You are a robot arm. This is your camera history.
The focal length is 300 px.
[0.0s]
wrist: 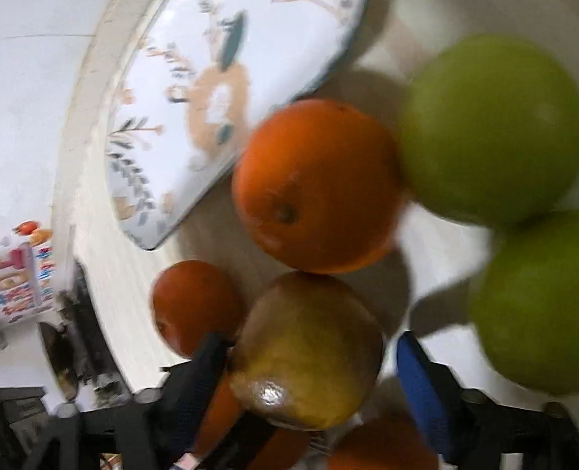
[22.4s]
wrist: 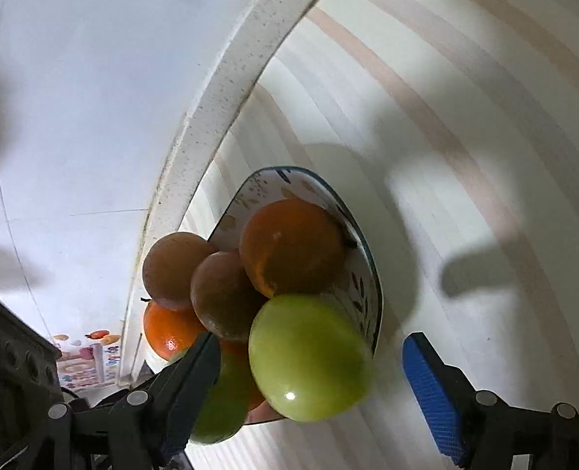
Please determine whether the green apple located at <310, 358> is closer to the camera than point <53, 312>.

Yes.

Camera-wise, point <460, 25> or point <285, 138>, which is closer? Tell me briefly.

Should be point <460, 25>.

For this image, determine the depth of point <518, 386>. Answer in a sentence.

Point <518, 386> sits about 10.5 centimetres away.

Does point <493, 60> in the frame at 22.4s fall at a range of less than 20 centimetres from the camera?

Yes.

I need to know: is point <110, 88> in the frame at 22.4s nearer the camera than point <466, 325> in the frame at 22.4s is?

No.

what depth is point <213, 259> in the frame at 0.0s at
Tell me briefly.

Close to 21.0 centimetres.

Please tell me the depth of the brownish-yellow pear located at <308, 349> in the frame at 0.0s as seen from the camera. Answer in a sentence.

The camera is 8.9 centimetres from the brownish-yellow pear located at <308, 349> in the frame at 0.0s.

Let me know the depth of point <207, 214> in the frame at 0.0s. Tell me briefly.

20.5 centimetres, roughly.

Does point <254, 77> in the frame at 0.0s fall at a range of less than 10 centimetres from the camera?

No.

